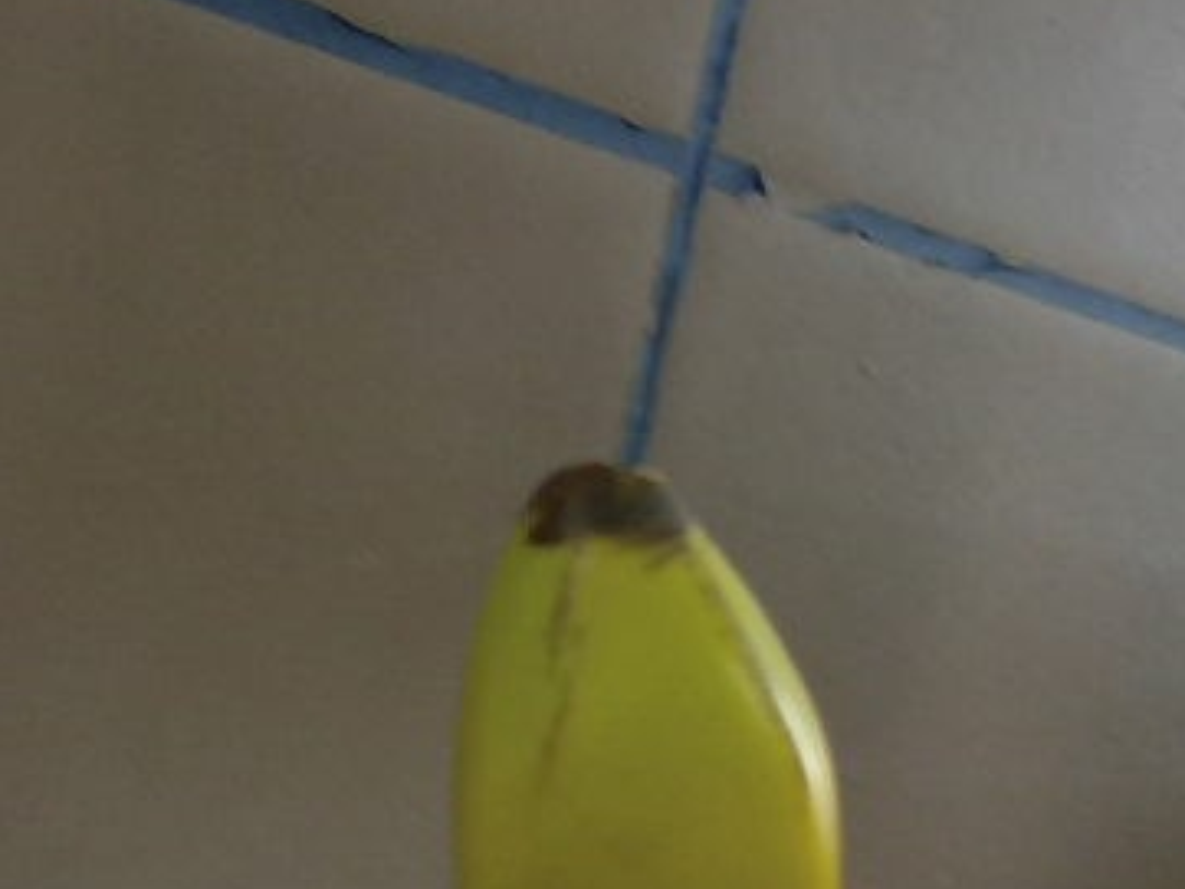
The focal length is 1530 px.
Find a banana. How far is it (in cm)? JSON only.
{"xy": [651, 877], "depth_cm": 12.1}
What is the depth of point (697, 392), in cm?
42.9
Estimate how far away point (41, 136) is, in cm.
32.8
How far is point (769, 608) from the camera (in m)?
0.454
